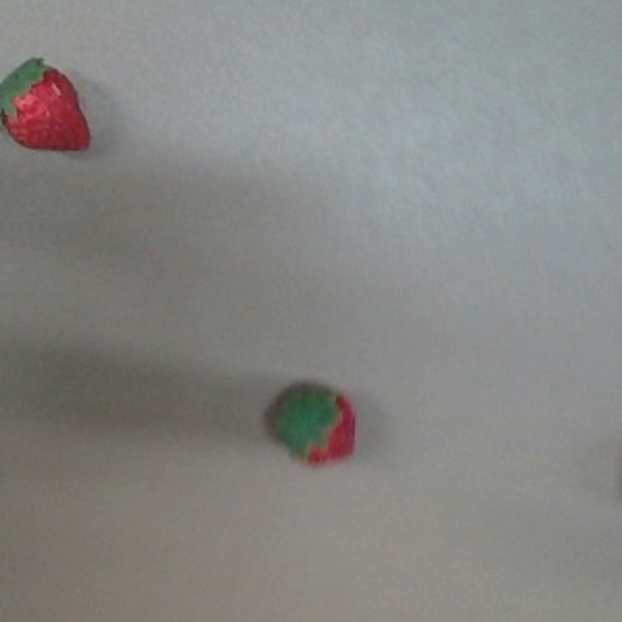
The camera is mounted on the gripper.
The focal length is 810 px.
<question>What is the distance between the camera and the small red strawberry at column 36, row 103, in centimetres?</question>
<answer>29.1 centimetres, roughly.</answer>
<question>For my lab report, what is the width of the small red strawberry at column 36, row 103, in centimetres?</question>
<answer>3.6 centimetres or so.</answer>
